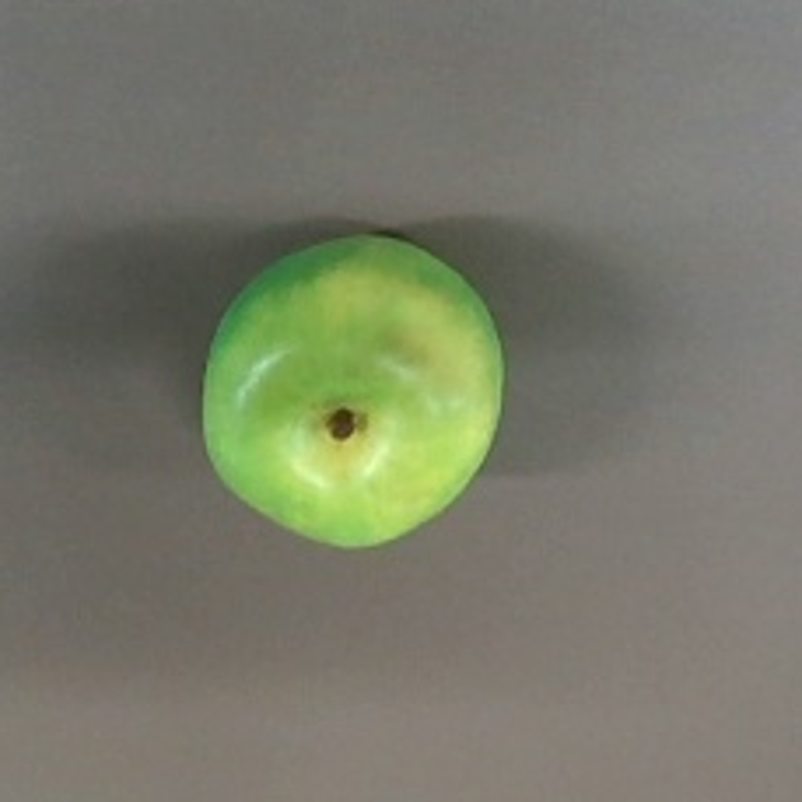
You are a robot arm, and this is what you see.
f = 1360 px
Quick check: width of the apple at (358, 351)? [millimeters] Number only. 75
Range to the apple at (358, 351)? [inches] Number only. 13.3
